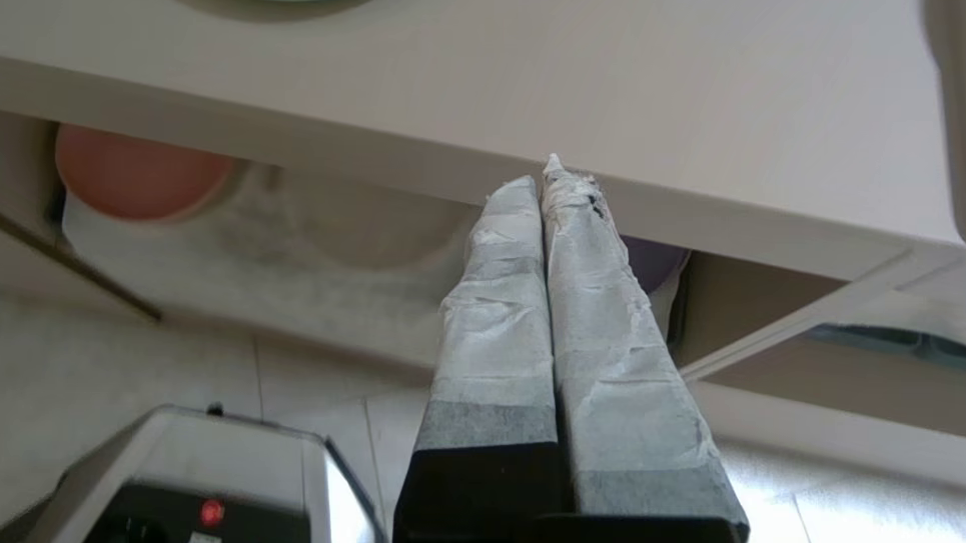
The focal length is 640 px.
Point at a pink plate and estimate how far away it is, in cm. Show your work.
Position in the image: (135, 169)
Edge pixels: (55, 163), (213, 195)
Apparent size = √((213 − 55)² + (195 − 163)²) = 161 px
Physical size ≈ 17.5 cm
Distance = focal length × physical size / apparent size = 640 × 17.5 / 161 = 69.6 cm
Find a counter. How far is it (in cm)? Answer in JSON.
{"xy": [645, 66], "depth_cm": 35.3}
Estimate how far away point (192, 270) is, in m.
0.760
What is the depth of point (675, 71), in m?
0.353
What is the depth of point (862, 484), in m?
1.095
